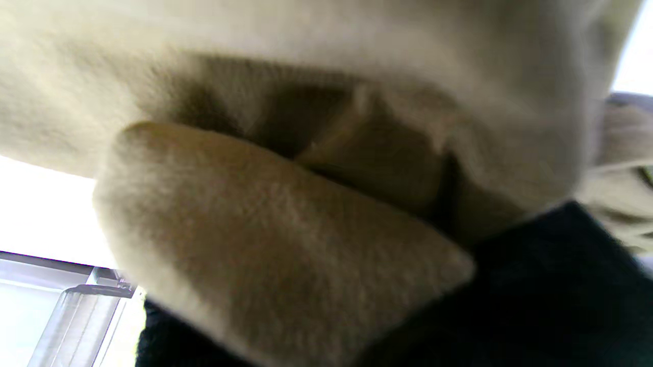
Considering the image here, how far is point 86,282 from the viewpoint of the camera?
1.596ft

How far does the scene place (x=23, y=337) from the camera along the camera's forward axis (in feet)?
1.414

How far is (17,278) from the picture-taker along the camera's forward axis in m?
0.454

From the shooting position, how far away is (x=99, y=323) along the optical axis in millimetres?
471

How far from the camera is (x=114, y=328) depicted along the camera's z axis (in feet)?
1.555

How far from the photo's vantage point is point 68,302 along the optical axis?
0.467 metres

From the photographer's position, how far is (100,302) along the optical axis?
0.483 metres
